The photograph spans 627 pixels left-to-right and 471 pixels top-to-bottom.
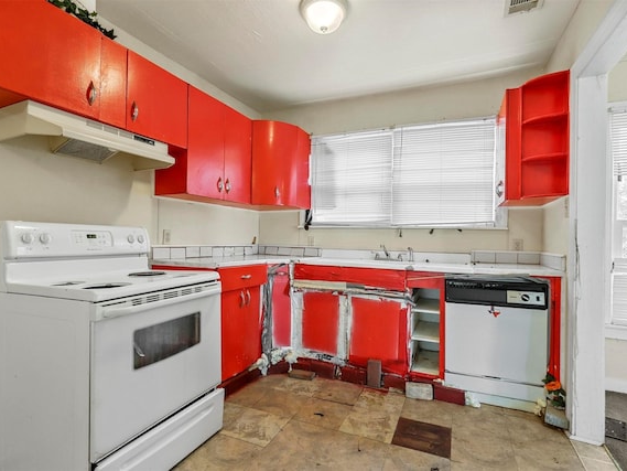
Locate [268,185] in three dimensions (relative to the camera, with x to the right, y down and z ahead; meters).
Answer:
(-0.43, -0.47, 3.19)

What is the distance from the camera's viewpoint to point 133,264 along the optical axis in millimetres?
2156

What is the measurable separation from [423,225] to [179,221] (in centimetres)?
220

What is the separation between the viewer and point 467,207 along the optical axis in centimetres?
302

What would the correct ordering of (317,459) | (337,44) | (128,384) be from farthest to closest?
1. (337,44)
2. (317,459)
3. (128,384)

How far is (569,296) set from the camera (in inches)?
80.4

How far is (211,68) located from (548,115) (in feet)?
8.51

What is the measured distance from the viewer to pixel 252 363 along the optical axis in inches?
106

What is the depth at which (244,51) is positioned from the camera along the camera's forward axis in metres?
2.59

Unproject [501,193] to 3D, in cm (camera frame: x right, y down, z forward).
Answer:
(147, -33, 261)

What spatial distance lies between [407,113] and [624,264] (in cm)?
217

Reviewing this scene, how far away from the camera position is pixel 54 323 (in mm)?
1394

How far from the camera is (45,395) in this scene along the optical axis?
1409 mm

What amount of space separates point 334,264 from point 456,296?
3.17ft

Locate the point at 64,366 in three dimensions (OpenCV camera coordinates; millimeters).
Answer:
(-1014, 534, 1364)

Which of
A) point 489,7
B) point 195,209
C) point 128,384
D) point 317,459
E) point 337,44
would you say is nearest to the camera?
point 128,384

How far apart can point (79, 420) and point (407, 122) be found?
323cm

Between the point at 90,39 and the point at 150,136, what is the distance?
565mm

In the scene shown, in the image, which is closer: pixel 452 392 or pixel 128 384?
pixel 128 384

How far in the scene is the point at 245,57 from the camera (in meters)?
2.69

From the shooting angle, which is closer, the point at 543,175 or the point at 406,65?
the point at 543,175

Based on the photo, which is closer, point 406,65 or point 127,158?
point 127,158

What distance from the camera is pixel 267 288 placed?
2.83 metres
